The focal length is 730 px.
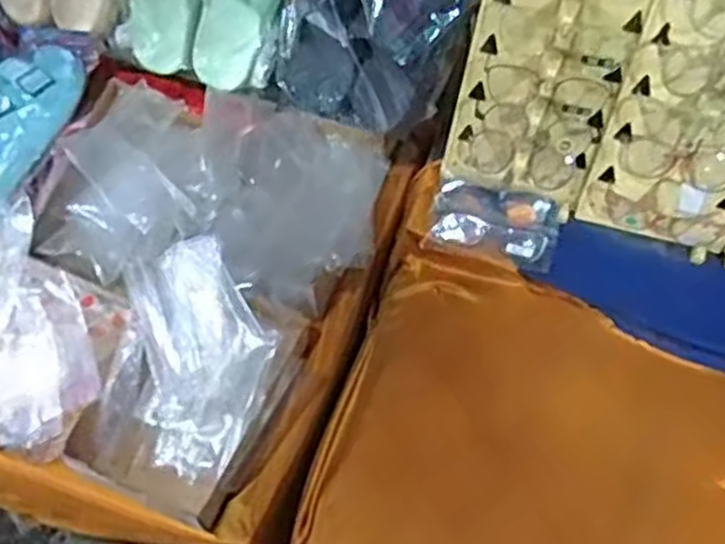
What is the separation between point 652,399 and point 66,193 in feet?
2.239

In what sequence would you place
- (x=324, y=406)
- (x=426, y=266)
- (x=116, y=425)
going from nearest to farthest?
(x=116, y=425), (x=324, y=406), (x=426, y=266)

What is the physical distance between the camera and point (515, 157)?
834mm

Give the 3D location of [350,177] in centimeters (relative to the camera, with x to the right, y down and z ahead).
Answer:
(-1.4, -10.9, 84.6)

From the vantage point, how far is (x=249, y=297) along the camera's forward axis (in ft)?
2.463

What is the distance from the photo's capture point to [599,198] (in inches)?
32.96

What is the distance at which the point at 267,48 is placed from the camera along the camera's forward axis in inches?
32.88

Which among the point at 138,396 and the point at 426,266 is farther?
the point at 426,266

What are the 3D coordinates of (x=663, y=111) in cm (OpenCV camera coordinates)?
(31.0, -16.5, 75.8)

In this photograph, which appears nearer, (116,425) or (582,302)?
(116,425)

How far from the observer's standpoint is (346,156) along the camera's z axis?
0.858 meters

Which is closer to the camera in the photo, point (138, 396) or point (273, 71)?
point (138, 396)

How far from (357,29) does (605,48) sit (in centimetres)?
25.1

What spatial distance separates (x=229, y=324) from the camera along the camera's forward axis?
729 millimetres

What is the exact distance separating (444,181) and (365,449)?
0.329 metres

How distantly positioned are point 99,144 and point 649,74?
56.5 centimetres

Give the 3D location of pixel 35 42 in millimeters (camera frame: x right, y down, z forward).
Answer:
(-409, -287, 919)

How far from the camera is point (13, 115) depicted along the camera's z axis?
863 millimetres

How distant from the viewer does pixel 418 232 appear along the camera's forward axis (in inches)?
34.10

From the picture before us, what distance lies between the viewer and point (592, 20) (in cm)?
73.3

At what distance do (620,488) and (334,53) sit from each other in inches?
22.43

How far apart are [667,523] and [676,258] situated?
0.297 m

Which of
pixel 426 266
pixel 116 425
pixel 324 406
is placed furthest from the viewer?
pixel 426 266
